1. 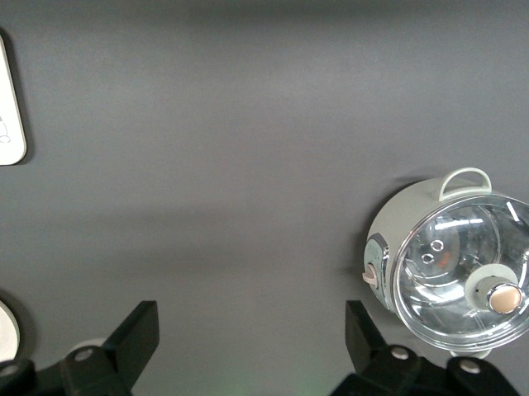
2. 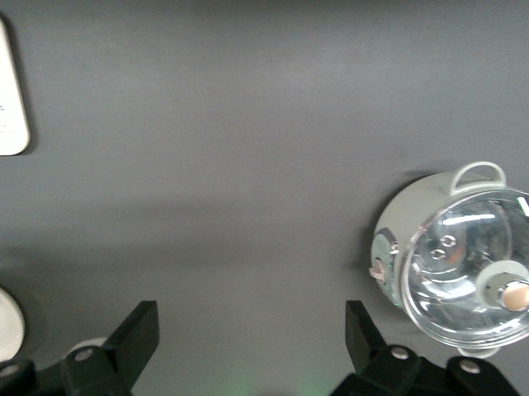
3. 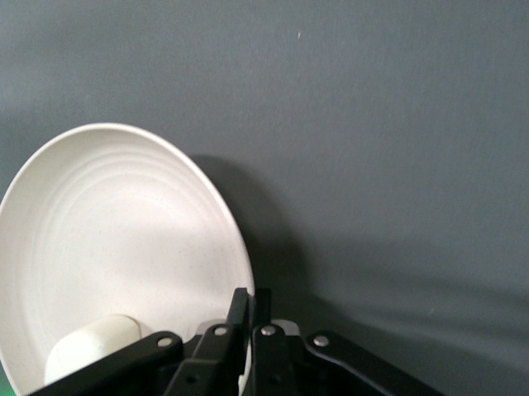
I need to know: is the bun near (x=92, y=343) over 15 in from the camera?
No

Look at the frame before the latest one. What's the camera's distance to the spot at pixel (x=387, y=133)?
The range from the camera to the spot at pixel (x=387, y=133) is 20.5 in.

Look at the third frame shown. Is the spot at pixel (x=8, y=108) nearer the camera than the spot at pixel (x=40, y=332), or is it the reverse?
Looking at the spot at pixel (x=8, y=108) and the spot at pixel (x=40, y=332), the camera sits closer to the spot at pixel (x=40, y=332).

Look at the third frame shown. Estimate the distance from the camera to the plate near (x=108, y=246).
The distance from the camera to the plate near (x=108, y=246) is 8.8 in.

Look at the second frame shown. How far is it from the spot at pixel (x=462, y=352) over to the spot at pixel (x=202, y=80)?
The actual distance between the spot at pixel (x=462, y=352) and the spot at pixel (x=202, y=80) is close to 26.7 in.

